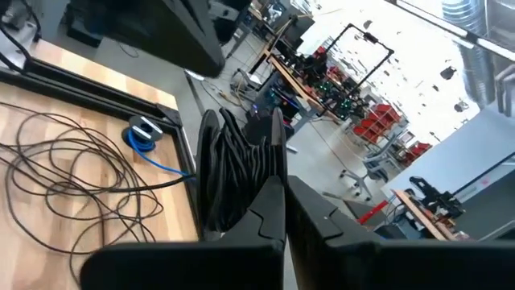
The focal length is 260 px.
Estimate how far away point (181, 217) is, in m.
0.441
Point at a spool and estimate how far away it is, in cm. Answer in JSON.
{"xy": [146, 131], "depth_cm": 49.8}
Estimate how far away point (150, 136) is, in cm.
49.0
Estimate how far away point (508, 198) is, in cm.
385.3
